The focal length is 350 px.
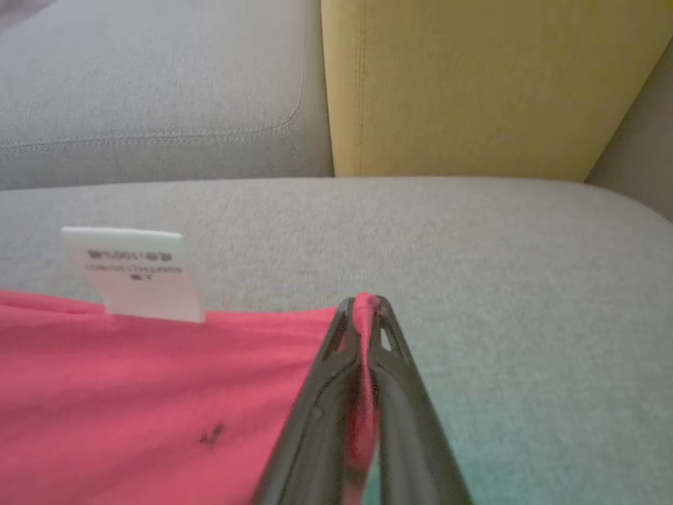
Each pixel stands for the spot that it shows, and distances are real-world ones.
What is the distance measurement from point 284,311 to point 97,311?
92 millimetres

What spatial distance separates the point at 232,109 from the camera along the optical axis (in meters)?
0.411

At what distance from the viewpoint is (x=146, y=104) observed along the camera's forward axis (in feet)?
1.335

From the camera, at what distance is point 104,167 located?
0.397 metres

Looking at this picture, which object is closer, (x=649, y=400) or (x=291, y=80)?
(x=649, y=400)

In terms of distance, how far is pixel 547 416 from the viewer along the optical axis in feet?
0.453

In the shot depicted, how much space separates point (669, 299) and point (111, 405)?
0.979 ft

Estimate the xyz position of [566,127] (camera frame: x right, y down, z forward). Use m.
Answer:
(0.231, -0.126, 0.338)

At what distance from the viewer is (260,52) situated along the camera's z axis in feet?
1.653

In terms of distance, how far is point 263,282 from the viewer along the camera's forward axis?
191mm

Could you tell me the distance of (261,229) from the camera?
227 millimetres

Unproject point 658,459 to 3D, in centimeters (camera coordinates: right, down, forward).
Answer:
(13.5, 8.6, 12.5)

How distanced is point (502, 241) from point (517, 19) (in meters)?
0.183

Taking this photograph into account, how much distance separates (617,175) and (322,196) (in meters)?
0.347

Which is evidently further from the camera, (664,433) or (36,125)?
(36,125)

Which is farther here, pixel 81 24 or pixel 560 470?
pixel 81 24

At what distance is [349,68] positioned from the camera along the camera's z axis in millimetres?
331

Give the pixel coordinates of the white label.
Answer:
[135,277]
